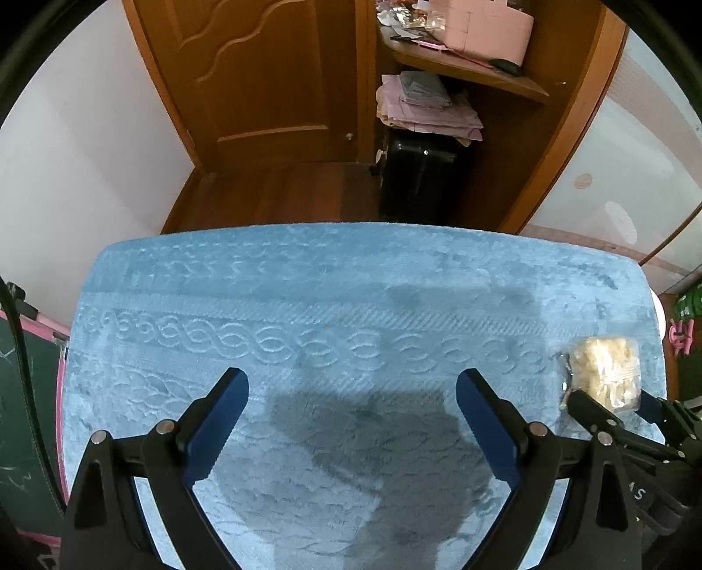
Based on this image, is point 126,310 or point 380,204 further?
point 380,204

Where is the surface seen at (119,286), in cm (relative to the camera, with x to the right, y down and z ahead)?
(-21.7, -1.0, 18.7)

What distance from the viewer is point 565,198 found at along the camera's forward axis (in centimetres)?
44.9

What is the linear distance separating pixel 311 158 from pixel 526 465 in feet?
4.33

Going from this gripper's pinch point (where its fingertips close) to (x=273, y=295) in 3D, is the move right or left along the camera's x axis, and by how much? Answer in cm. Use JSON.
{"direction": "left", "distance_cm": 5.1}

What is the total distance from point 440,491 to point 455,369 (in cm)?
7.9

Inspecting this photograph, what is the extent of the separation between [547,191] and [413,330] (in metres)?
0.53

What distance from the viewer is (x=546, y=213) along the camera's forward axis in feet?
1.67

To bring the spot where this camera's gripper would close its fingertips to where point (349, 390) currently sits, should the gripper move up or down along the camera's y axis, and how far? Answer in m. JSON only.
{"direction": "down", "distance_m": 0.021}

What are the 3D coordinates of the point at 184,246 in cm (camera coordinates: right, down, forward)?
(-14.1, -4.4, 19.9)

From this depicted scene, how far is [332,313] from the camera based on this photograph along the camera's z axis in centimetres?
17.2

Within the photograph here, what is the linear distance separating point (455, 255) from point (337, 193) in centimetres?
98.1

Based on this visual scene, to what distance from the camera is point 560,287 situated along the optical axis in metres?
0.17

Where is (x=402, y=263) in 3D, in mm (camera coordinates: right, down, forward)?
(37, -23, 184)

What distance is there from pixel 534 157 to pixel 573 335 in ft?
1.39

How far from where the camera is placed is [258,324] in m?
0.17

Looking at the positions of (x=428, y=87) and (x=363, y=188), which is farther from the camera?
(x=363, y=188)

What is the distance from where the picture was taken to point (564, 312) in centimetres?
16.4

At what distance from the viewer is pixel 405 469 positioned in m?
0.13

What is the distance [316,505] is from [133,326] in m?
0.20

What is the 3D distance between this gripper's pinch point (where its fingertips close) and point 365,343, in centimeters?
3.5

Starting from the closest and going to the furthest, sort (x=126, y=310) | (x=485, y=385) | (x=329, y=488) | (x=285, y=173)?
(x=485, y=385), (x=329, y=488), (x=126, y=310), (x=285, y=173)

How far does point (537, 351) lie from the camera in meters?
0.15

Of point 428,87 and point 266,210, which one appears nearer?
point 428,87

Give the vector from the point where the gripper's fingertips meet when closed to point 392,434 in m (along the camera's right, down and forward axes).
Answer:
(0.026, 0.046, 0.011)

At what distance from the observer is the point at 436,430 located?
141 mm

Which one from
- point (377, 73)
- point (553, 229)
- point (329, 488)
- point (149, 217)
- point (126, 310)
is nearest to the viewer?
point (329, 488)
